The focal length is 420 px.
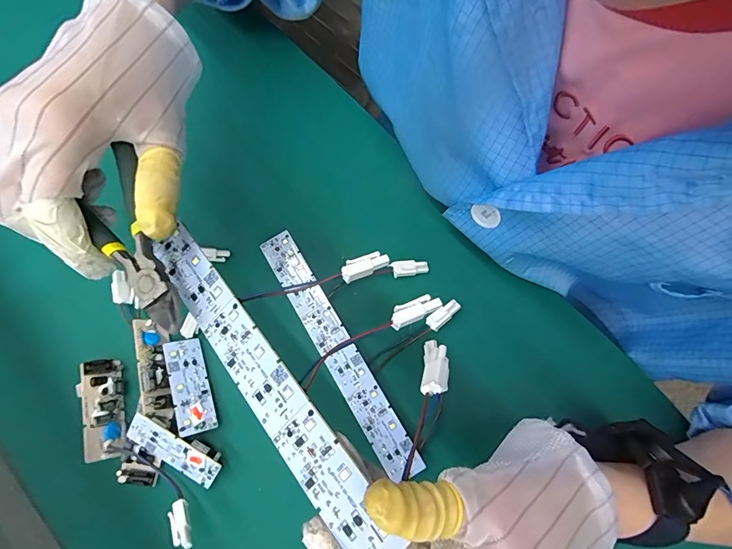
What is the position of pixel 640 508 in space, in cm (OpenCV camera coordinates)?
(13.1, 11.2, 19.7)

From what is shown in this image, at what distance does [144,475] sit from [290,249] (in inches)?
7.07

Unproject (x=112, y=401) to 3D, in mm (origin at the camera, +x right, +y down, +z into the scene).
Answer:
(-171, 86, 278)

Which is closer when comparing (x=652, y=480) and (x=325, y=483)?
(x=325, y=483)

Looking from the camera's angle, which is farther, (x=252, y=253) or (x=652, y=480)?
(x=252, y=253)

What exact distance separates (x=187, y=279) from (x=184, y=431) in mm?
114

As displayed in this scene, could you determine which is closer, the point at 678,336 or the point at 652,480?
the point at 652,480

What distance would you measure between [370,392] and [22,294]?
27.4 centimetres

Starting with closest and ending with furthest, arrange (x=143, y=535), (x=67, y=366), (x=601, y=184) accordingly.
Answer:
(x=601, y=184), (x=143, y=535), (x=67, y=366)

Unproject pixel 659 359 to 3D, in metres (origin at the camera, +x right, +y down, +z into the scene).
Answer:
(0.200, 0.058, 0.283)

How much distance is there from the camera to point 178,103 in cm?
21.6

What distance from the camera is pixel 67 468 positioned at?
0.873ft

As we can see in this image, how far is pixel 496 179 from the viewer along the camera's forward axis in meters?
0.244

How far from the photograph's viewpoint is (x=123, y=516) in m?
0.266

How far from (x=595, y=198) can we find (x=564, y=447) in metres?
0.114

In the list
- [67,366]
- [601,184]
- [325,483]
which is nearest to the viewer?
[325,483]

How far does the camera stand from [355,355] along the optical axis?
0.289 meters

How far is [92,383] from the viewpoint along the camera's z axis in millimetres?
277

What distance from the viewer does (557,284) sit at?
1.028 ft

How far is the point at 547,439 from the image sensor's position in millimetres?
191

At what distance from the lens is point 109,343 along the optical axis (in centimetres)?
30.4

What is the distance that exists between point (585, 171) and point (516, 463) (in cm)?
13.3

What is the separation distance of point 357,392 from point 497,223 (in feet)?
0.478
